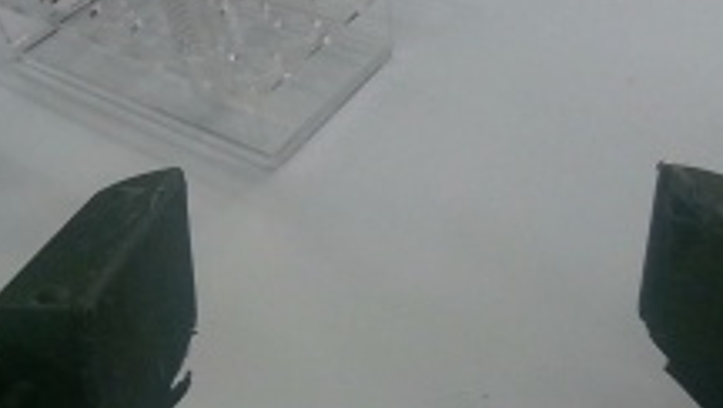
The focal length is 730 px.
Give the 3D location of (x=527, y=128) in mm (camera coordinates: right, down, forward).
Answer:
(61, -28, 270)

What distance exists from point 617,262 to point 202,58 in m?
0.153

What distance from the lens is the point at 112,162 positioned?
0.912 ft

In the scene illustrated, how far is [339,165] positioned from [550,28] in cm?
11.7

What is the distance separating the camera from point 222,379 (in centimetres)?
20.8

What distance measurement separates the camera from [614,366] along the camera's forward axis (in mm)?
200

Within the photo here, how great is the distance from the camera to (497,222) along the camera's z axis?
24.0 centimetres

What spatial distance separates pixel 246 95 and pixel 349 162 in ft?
0.148

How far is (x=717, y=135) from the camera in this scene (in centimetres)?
25.8

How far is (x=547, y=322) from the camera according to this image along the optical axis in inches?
8.35

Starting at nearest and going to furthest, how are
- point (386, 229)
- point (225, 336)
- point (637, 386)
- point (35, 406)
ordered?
point (35, 406) < point (637, 386) < point (225, 336) < point (386, 229)

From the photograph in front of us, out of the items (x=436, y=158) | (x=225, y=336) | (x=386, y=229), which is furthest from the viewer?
(x=436, y=158)

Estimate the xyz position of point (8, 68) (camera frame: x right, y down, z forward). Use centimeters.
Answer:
(-15.8, -6.1, 32.8)

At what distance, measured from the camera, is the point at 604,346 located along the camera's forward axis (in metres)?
0.205

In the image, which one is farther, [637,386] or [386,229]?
[386,229]

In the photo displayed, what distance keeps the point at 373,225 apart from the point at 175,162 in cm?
8.3

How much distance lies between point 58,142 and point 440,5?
0.174 meters

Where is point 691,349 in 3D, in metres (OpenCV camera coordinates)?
(0.041, 0.018, 0.089)

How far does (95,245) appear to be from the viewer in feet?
0.262

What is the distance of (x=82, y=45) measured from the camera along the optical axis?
331 millimetres

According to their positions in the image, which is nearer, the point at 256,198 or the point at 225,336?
the point at 225,336

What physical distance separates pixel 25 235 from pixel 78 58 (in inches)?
4.09
